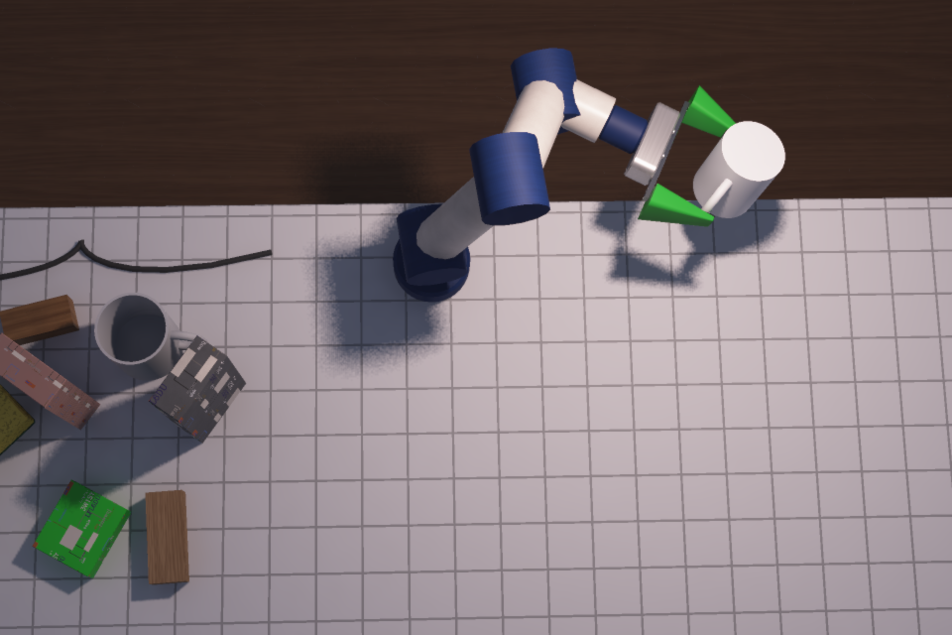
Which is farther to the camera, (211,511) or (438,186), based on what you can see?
(438,186)

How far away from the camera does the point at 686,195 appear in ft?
8.35

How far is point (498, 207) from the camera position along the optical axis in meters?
1.48

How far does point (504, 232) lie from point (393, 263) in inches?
5.64

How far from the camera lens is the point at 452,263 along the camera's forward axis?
1.68 metres

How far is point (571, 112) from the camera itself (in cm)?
162.5

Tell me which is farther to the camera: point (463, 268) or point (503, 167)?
point (463, 268)

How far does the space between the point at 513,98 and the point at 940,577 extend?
1.16m

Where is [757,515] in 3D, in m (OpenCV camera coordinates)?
(0.326, 0.229, 1.760)

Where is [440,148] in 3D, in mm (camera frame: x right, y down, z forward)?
(-59, -284, 2549)

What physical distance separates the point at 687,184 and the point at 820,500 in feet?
2.94

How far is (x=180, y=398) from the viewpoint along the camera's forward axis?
62.69 inches

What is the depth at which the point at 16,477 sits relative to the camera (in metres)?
1.74

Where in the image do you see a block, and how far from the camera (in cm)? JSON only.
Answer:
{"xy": [40, 319], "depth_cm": 175.2}

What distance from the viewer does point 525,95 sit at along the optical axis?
1.61m

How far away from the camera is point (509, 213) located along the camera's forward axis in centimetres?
150.1

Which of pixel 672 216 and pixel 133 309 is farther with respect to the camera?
pixel 133 309

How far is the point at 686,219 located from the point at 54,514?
2.548 ft
